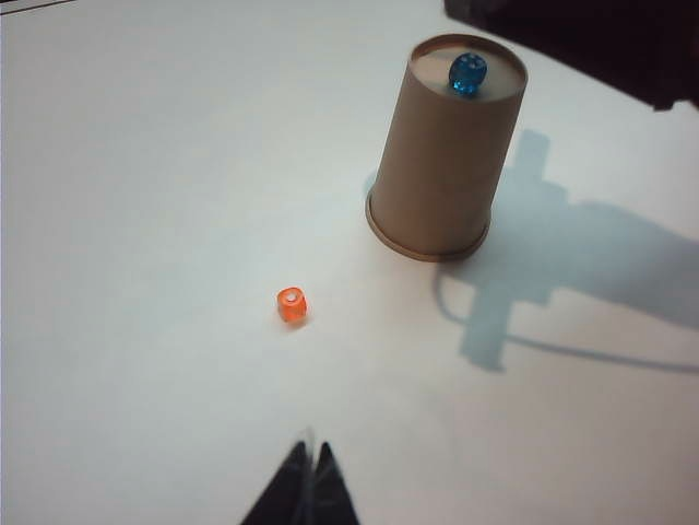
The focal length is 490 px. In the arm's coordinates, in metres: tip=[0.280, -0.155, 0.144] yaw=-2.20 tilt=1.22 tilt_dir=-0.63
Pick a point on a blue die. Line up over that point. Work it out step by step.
Blue die: pixel (468, 72)
Going straight down, the gripper lands: below the picture
Error right in the picture: about 0.051 m
Error up in the picture: about 0.161 m
Picture right, in the arm's axes = (cos(yaw), sin(yaw)) = (cos(-2.20), sin(-2.20)) = (-0.589, -0.808)
Picture up, in the arm's axes = (-sin(yaw), cos(yaw)) = (0.808, -0.589)
Move = error right * picture right + error up * picture up = 0.051 * (-0.589, -0.808) + 0.161 * (0.808, -0.589) = (0.100, -0.136) m
New position = tip + move = (0.280, -0.155) + (0.100, -0.136) = (0.380, -0.291) m
Length of the move = sqrt(0.100^2 + (-0.136)^2) = 0.169 m
Lined up before the move (within 0.02 m)? 0.169 >= 0.02, so no
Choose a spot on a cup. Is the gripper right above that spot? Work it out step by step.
Cup: pixel (442, 154)
Going straight down, the gripper lands: below the picture
Error right in the picture: about 0.045 m
Error up in the picture: about 0.149 m
Picture right, in the arm's axes = (cos(yaw), sin(yaw)) = (cos(-2.20), sin(-2.20)) = (-0.589, -0.808)
Picture up, in the arm's axes = (-sin(yaw), cos(yaw)) = (0.808, -0.589)
Move = error right * picture right + error up * picture up = 0.045 * (-0.589, -0.808) + 0.149 * (0.808, -0.589) = (0.094, -0.124) m
New position = tip + move = (0.280, -0.155) + (0.094, -0.124) = (0.374, -0.279) m
Length of the move = sqrt(0.094^2 + (-0.124)^2) = 0.156 m
Lined up (within 0.02 m)? 0.156 >= 0.02, so no
